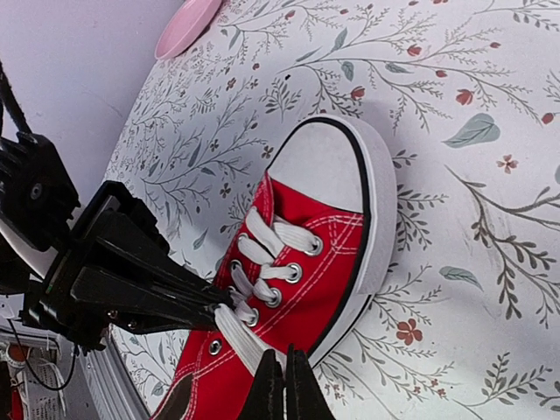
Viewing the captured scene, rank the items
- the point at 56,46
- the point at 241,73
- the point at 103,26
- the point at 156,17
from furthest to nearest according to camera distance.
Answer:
1. the point at 156,17
2. the point at 103,26
3. the point at 56,46
4. the point at 241,73

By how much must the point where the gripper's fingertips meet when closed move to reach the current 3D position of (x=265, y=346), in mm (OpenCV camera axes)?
(-8, 8, 28)

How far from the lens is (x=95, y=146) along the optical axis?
2.036ft

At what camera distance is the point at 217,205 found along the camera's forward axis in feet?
0.88

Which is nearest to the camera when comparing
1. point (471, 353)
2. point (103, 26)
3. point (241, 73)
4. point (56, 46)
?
point (471, 353)

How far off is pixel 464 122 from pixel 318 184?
9.3cm

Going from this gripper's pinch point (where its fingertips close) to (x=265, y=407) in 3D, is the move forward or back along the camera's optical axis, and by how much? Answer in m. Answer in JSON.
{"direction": "back", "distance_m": 0.033}

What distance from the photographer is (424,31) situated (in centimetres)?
17.2

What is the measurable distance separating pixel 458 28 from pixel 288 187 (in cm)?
16.4

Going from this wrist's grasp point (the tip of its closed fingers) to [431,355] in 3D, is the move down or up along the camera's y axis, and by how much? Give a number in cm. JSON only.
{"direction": "down", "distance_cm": 2.2}

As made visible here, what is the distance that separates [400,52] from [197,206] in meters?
0.23

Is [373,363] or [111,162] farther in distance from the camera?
[111,162]

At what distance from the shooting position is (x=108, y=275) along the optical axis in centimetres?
13.3

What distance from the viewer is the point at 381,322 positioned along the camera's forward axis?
0.15 meters

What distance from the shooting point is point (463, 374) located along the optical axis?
11.1 centimetres

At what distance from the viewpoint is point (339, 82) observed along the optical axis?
21.3 cm

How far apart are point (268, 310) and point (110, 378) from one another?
38.4 cm

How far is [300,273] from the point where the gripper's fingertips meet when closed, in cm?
5.1

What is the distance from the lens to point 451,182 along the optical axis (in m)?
0.14

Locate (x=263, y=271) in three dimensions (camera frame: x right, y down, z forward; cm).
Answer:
(-0.9, 3.3, 15.1)

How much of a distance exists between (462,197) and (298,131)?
0.10 metres

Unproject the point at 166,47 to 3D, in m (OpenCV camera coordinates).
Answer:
(-0.233, -0.326, 0.516)

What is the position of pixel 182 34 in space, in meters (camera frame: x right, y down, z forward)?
(-0.197, -0.347, 0.505)

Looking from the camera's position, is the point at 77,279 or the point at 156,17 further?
the point at 156,17

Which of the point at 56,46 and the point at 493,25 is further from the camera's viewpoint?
the point at 56,46

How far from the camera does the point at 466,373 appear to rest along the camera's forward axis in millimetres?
110

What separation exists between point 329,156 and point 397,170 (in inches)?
1.92
